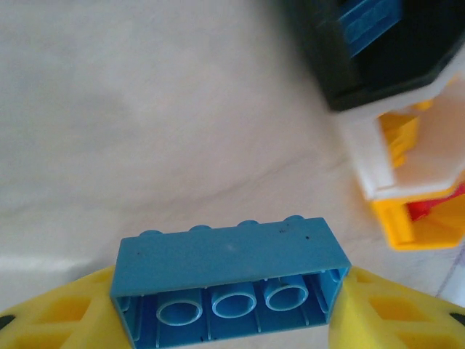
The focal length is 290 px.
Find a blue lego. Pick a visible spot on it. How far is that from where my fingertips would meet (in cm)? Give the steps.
Where the fingertips would meet: pixel (230, 283), depth ~ 9.3 cm
Blue lego: pixel (204, 283), depth ~ 7.1 cm
Forward = object depth - fingertip depth = 7.1 - 9.3 = -2.2 cm
Right of the fingertips ~ -0.7 cm
Down from the fingertips ~ -0.8 cm
Straight-line distance = sqrt(forward**2 + right**2 + down**2) = sqrt((-2.2)**2 + (-0.7)**2 + (-0.8)**2) = 2.4 cm
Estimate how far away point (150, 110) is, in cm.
17.6
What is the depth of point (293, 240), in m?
0.080
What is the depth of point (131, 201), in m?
0.189
